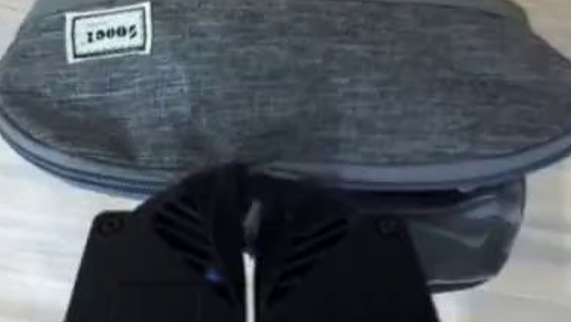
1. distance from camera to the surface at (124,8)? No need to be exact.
It's about 22 centimetres away.
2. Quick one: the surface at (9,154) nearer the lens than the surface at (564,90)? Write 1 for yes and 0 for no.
0
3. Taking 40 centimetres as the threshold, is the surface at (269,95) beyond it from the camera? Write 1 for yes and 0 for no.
0
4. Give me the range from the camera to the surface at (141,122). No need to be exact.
Looks like 21 centimetres.
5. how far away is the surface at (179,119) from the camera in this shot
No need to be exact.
I'd say 21 centimetres.
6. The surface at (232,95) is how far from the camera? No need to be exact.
About 21 centimetres from the camera.
